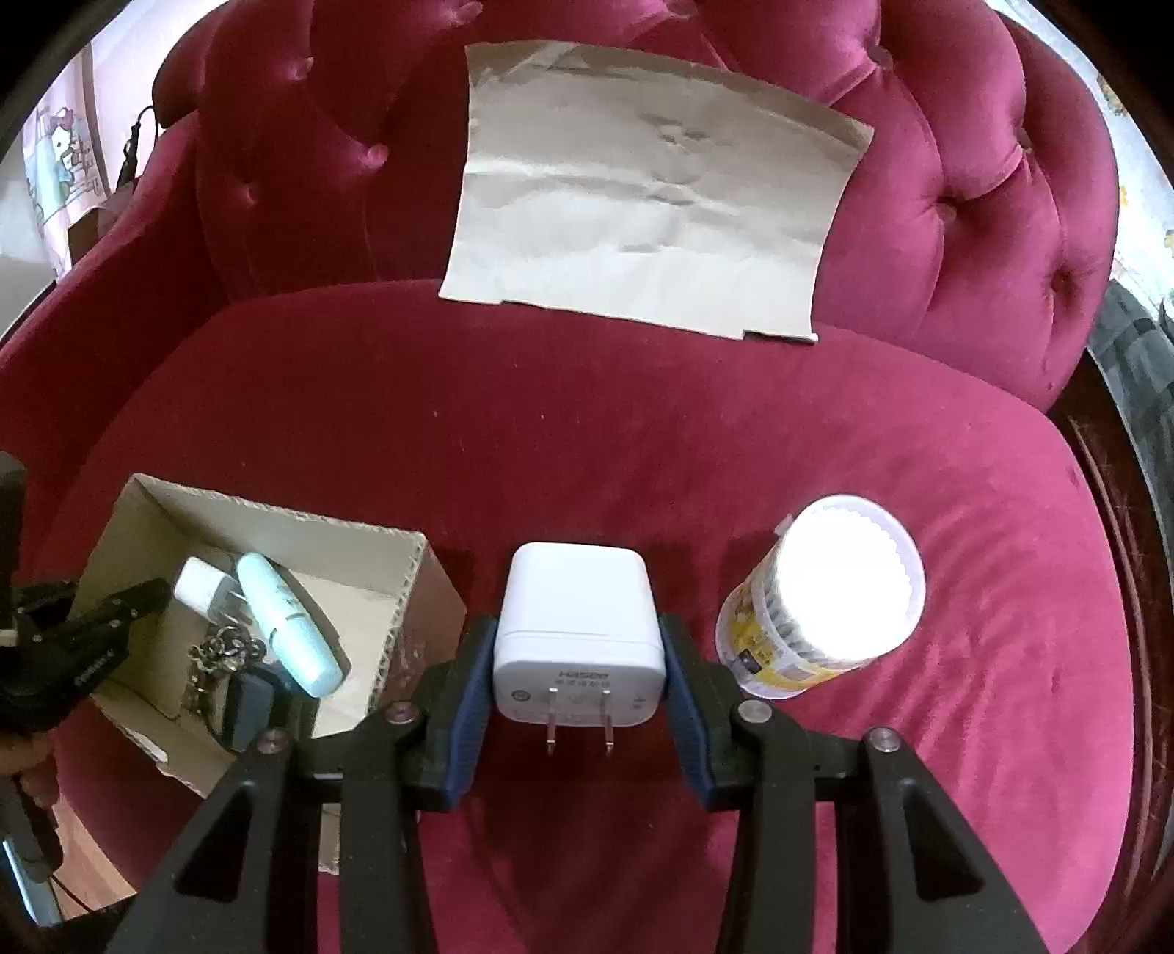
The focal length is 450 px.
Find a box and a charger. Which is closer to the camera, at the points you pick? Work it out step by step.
Box: at (376, 591), depth ≈ 19.5 cm
Charger: at (577, 650), depth ≈ 9.8 cm
Depths: 9.8 < 19.5
Closer to the camera: charger
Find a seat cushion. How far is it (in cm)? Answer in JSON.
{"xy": [478, 428], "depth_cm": 25.3}
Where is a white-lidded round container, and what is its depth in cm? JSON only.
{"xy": [833, 597], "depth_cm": 12.2}
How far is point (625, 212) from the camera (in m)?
0.295
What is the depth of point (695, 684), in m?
0.086
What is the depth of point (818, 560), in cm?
12.8
